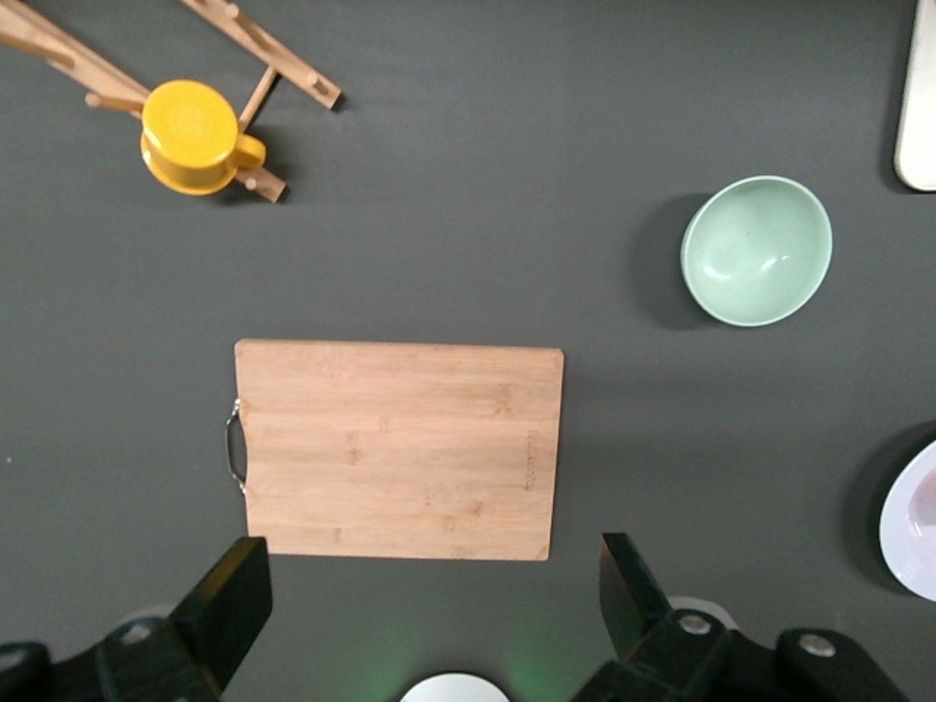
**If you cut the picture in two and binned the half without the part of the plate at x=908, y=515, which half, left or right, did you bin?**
left

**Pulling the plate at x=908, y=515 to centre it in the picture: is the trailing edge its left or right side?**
right

